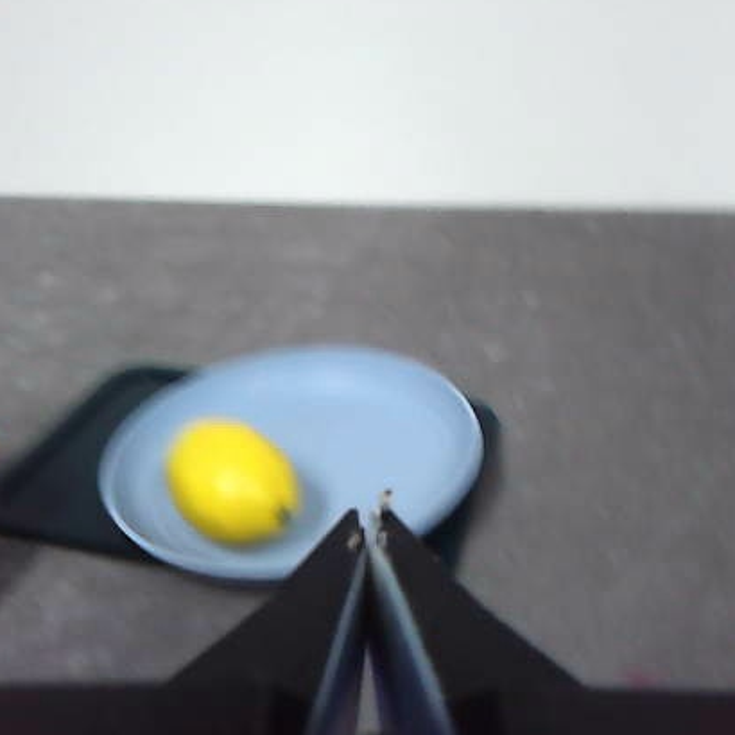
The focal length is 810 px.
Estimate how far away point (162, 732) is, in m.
0.05
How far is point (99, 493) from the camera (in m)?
0.45
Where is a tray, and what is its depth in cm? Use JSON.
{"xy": [52, 475], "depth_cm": 47.3}
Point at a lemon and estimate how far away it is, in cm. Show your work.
Position in the image: (230, 479)
Opposite edges: (176, 438), (285, 528)
Size in pixels = sqrt((285 - 176)^2 + (528 - 438)^2) = 141 px
Actual size ≈ 7.0 cm
Depth = focal length * actual size / size in pixels = 810 * 7.0 / 141 = 40.2 cm
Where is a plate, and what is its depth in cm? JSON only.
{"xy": [373, 418], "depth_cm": 47.9}
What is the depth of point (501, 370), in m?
0.54
